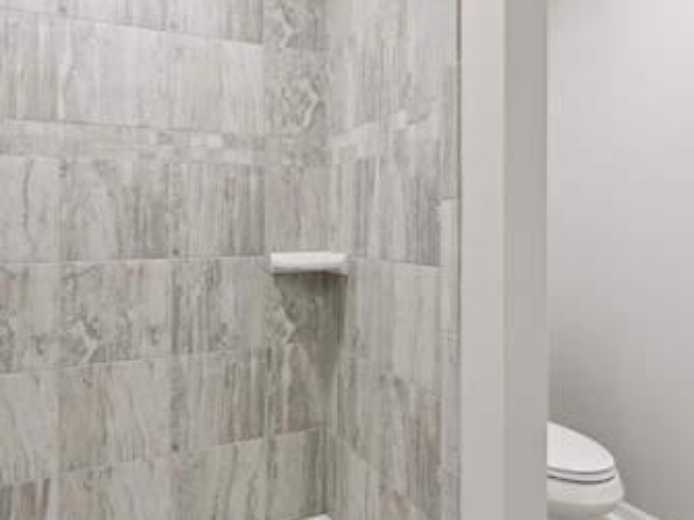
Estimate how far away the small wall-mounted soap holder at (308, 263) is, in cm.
166.2
